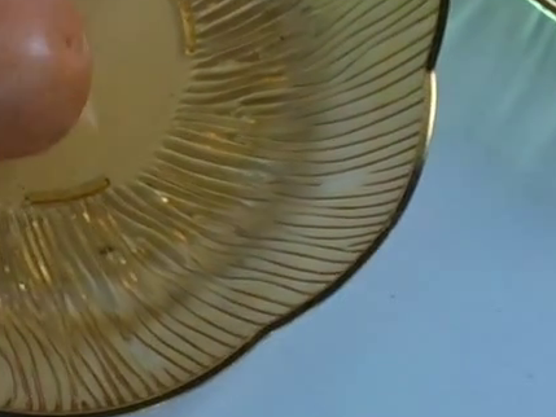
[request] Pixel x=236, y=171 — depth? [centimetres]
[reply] The estimated depth of pixel x=236, y=171 from the camera is 36.7 centimetres.
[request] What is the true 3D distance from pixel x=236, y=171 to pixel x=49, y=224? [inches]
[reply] distance from pixel x=236, y=171 to pixel x=49, y=224 is roughly 2.4 inches
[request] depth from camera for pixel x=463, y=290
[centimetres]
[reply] The range from the camera to pixel x=463, y=290 is 37.5 centimetres.
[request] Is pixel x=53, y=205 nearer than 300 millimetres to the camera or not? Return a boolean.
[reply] False
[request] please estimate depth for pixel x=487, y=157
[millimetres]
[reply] In camera coordinates, pixel x=487, y=157 has a depth of 386 millimetres.
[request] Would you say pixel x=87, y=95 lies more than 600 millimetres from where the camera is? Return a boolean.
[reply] False
